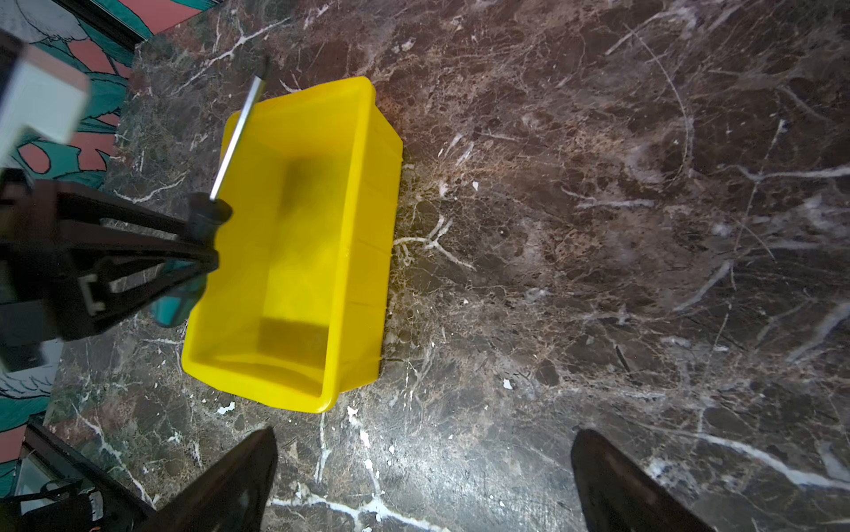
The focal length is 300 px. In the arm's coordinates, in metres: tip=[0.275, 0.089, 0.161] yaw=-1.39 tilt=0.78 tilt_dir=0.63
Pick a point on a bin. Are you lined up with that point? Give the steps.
Bin: pixel (298, 277)
Going straight down, the gripper lands at: (500, 384)
Error right in the image ≈ -0.200 m
Error up in the image ≈ 0.090 m
Image right, in the arm's axes = (cos(yaw), sin(yaw)) = (cos(-1.39), sin(-1.39)) = (0.180, -0.984)
Image up, in the arm's axes = (-sin(yaw), cos(yaw)) = (0.984, 0.180)
Move = error right · image right + error up · image up = -0.200 · (0.180, -0.984) + 0.090 · (0.984, 0.180) = (0.053, 0.213) m
New position = tip + move = (0.275, 0.089) + (0.053, 0.213) = (0.328, 0.302) m
Distance to move = √(0.053² + 0.213²) = 0.219 m
Lined up (within 0.02 m)? 0.219 ≥ 0.02, so no
